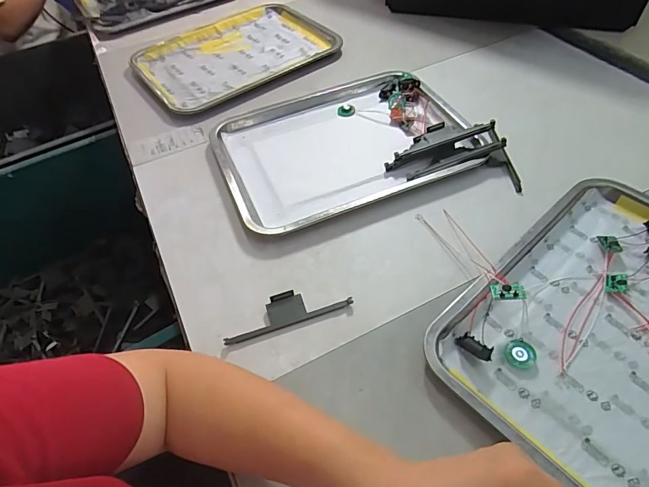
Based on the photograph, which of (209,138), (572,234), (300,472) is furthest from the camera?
(209,138)

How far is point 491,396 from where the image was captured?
38.0 centimetres

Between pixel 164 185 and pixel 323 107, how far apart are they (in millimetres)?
280

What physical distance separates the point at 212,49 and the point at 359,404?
745mm

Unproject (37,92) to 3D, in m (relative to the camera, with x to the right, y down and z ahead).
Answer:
(-0.756, -0.398, 1.089)

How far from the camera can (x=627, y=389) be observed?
37.3 cm

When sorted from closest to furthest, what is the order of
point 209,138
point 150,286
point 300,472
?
1. point 300,472
2. point 209,138
3. point 150,286

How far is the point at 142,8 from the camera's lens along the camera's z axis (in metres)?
0.921

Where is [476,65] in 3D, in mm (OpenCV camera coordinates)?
(271, -315, 734)

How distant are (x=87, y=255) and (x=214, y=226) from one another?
1.603 feet

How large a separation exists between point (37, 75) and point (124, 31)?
13.93 inches

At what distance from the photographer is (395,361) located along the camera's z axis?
40.7 centimetres

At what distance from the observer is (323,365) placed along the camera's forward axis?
16.09 inches

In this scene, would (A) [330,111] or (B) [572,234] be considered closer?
(B) [572,234]

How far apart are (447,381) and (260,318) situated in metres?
0.199

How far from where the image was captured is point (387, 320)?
0.436 m

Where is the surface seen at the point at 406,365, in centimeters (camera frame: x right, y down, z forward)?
(8.0, 11.9, 40.3)

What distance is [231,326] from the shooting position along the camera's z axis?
441 mm

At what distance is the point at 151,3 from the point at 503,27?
0.761 meters

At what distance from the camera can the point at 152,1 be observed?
938 mm

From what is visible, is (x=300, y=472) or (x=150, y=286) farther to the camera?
(x=150, y=286)

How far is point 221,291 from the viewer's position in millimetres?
458

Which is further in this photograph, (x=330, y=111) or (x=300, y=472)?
(x=330, y=111)
